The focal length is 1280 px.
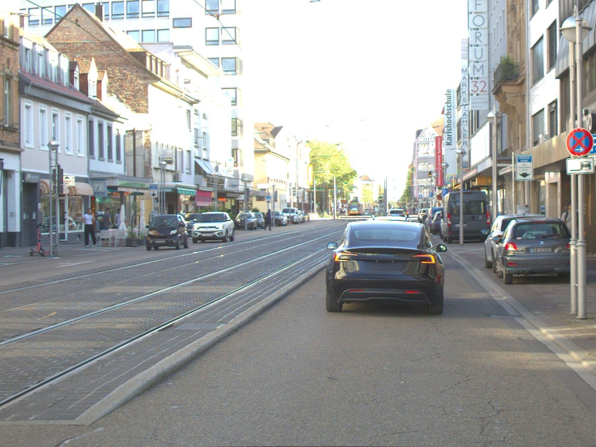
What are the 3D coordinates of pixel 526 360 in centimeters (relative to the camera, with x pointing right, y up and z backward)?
(254, -151, -1416)

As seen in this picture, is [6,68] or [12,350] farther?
[6,68]

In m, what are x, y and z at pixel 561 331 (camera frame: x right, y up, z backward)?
(3.64, -1.48, -17.64)

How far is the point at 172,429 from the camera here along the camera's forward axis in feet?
30.1

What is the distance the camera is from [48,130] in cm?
6010

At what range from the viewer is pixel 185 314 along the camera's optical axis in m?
19.1

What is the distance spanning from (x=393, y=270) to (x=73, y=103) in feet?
154

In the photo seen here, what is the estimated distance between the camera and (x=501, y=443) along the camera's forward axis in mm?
8812

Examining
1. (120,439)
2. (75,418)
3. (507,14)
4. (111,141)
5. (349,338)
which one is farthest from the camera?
(507,14)

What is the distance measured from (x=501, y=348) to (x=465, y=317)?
178 inches

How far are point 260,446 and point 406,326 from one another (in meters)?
10.00

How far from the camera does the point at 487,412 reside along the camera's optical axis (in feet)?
34.0

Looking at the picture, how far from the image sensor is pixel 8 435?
879cm

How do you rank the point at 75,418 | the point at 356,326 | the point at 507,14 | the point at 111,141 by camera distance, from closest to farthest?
the point at 75,418
the point at 356,326
the point at 111,141
the point at 507,14

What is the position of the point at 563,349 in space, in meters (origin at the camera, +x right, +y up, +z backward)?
(3.22, -1.52, -15.46)

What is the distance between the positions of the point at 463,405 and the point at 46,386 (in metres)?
3.68

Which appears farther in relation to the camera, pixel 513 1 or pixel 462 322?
pixel 513 1

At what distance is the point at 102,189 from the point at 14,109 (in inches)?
544

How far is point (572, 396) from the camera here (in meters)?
11.4

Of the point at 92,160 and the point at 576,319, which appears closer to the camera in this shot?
the point at 576,319

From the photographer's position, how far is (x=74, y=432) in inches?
349

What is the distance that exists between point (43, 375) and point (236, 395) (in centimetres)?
221

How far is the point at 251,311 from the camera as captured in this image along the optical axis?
64.1 feet
